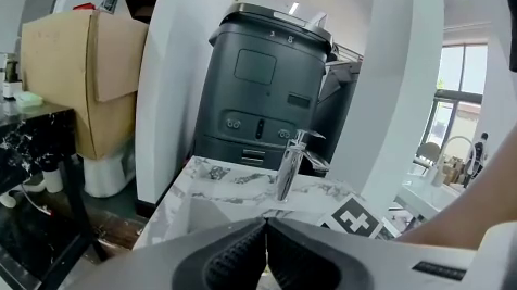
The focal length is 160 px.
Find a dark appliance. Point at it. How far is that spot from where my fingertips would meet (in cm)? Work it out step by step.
Where the fingertips would meet: at (276, 213), depth ≈ 11.0 cm
Dark appliance: at (265, 98), depth ≈ 67.3 cm
Forward = object depth − fingertip depth = 67.3 − 11.0 = 56.3 cm
Right of the fingertips ≈ -0.5 cm
Down from the fingertips ≈ -22.1 cm
Total distance = √(forward² + right² + down²) = √(56.3² + (-0.5)² + (-22.1)²) = 60.5 cm
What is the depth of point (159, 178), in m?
0.68
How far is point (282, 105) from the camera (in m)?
0.70
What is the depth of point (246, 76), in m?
0.64
